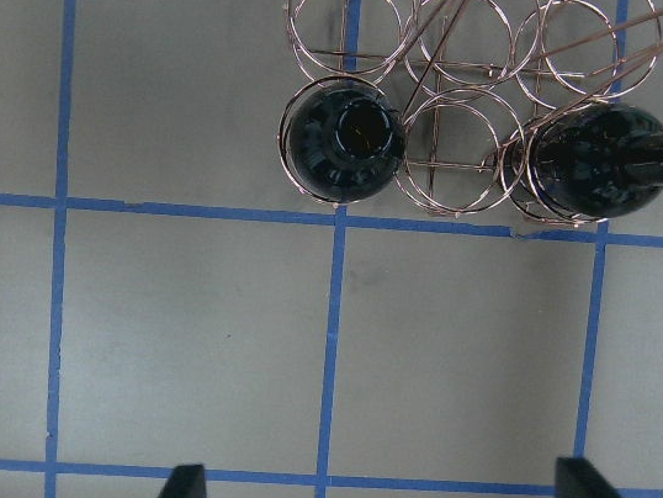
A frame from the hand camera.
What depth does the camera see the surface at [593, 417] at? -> about 20.6 in
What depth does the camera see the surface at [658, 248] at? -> about 20.3 in
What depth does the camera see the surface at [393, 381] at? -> about 20.3 in
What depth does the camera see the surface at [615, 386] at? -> about 20.5 in
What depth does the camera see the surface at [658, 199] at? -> about 20.2 in
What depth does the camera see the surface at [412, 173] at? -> about 19.9 in
